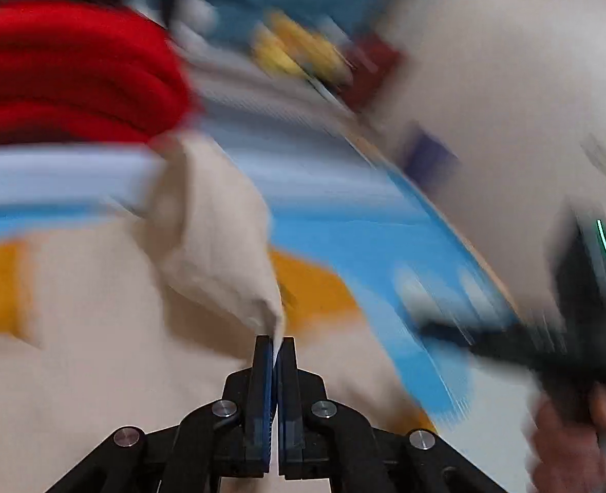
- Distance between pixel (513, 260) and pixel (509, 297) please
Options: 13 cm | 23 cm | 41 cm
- 41 cm
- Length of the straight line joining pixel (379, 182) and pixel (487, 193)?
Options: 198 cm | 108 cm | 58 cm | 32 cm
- 58 cm
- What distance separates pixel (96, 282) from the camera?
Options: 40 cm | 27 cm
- 27 cm
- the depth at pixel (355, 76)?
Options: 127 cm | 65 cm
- 127 cm
